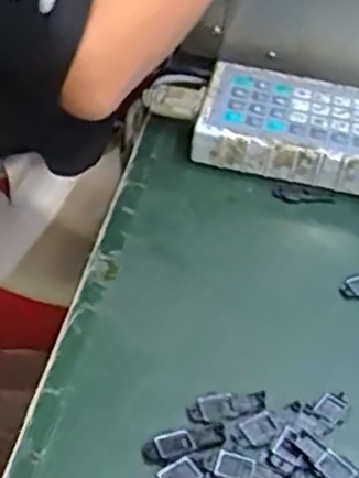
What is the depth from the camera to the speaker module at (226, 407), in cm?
36.2
